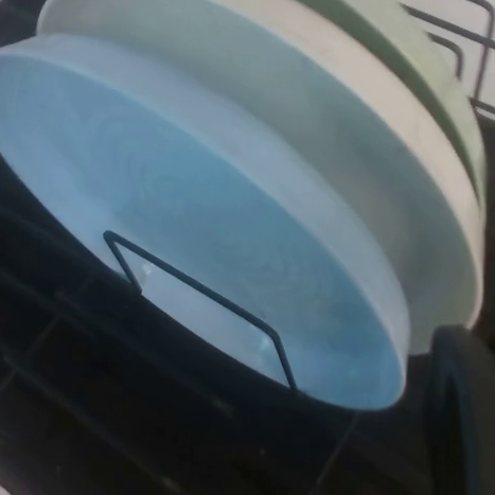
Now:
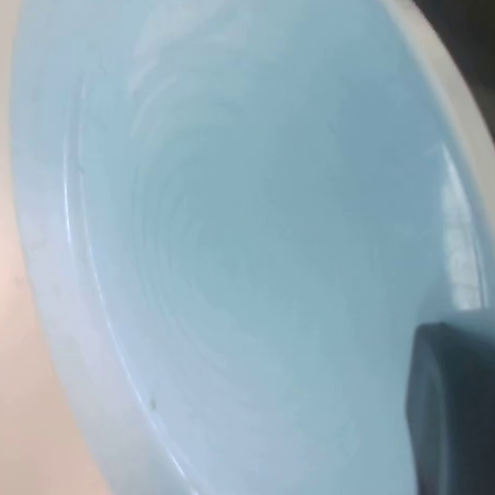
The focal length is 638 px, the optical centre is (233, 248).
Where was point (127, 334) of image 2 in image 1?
out of view
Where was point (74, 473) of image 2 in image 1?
out of view
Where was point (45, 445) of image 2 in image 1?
out of view
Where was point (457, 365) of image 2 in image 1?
on the gripper
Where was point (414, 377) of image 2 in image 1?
on the gripper
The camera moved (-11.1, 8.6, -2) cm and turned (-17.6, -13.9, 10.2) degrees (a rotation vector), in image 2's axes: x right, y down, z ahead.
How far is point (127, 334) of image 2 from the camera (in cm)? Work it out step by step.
Same point in image 1: out of view, so can't triangulate
Estimated depth: about 20.7 cm
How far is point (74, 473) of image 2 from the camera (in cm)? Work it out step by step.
Same point in image 1: out of view, so can't triangulate
Estimated depth: about 44.4 cm
